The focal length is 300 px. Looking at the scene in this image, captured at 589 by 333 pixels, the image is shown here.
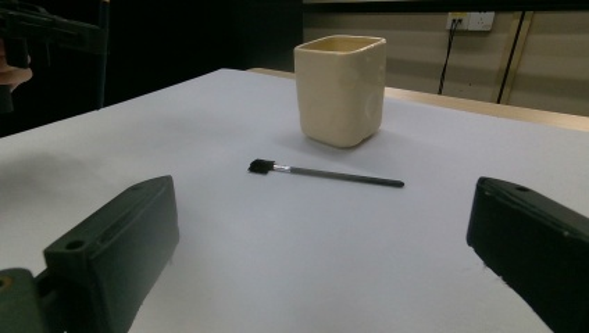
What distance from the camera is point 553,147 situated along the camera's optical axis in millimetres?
316

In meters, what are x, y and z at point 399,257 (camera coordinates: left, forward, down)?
(-0.077, 0.217, 0.066)

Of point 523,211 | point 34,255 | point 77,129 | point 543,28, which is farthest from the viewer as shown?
point 543,28

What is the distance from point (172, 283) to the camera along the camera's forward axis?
215 millimetres

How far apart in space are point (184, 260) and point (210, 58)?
1.031m

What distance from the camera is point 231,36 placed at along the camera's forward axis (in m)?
1.161

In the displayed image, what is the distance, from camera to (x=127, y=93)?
942mm

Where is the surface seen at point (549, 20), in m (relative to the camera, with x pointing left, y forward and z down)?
(-0.950, 1.112, -0.546)

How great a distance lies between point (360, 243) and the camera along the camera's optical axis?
0.231 meters

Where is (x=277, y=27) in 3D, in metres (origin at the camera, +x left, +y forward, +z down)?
(0.071, 1.313, -0.613)

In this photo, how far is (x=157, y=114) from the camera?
506 millimetres

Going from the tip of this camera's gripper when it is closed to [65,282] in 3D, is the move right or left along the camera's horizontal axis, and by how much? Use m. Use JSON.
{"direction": "left", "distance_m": 0.051}

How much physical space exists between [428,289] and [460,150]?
0.191m

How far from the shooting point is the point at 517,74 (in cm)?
124.1

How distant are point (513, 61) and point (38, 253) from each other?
5.151 feet

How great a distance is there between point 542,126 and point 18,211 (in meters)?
0.586

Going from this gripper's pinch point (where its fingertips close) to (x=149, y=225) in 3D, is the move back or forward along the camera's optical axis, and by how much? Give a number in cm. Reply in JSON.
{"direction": "back", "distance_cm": 3.9}

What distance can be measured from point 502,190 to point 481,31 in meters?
1.489

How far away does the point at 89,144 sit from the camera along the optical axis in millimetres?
425

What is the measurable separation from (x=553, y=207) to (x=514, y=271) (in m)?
0.018

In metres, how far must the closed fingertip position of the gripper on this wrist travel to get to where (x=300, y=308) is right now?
0.114

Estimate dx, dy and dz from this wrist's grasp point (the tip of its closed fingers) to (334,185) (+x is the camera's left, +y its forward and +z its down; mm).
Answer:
(-31, 184, 10)

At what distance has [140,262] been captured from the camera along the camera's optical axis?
7.0 centimetres

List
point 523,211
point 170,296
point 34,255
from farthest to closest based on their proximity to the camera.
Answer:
point 34,255, point 170,296, point 523,211

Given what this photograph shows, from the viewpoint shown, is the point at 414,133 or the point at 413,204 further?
the point at 414,133

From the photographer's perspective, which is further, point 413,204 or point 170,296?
point 413,204
